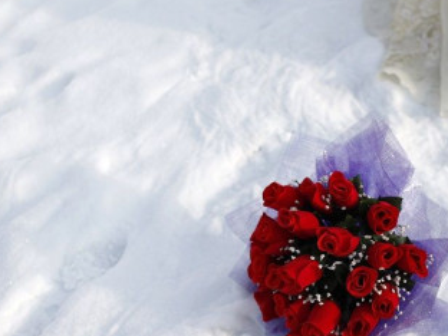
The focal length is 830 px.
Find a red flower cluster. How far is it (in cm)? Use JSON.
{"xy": [330, 260], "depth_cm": 113.8}
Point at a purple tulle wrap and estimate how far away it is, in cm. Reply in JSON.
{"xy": [414, 221], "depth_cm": 126.8}
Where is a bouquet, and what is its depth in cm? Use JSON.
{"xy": [351, 256], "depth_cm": 113.8}
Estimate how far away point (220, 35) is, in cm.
178.0
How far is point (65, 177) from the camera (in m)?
1.502
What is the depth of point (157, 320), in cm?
125.3
